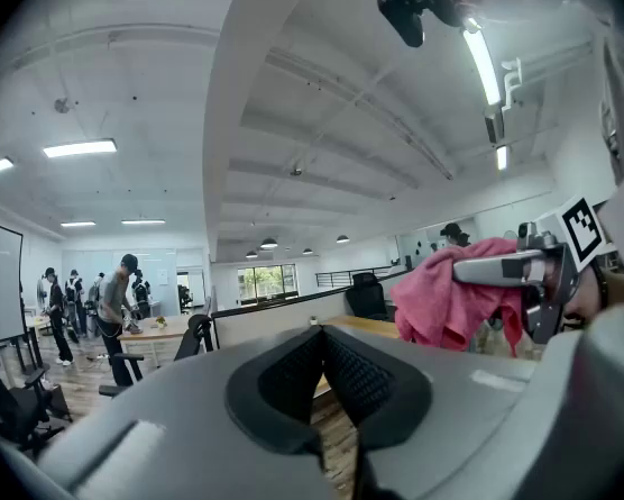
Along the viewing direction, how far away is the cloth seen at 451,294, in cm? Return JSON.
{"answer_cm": 14.3}
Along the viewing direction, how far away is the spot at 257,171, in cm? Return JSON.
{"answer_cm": 355.0}
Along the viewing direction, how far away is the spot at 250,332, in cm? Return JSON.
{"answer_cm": 126.7}
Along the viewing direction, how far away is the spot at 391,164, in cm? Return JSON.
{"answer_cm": 388.7}
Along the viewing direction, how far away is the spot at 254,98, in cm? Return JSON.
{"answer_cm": 186.2}
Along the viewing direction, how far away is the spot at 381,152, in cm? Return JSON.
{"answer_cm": 337.6}
